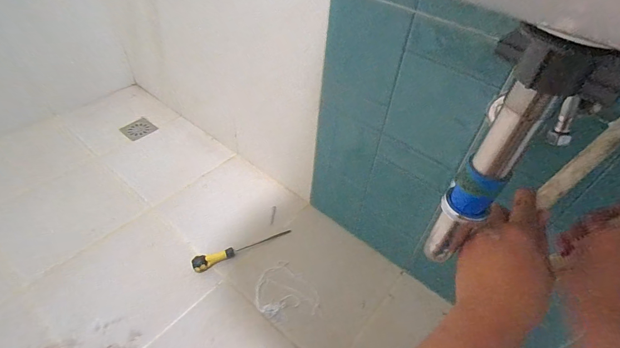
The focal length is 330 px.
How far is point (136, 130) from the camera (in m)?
1.166
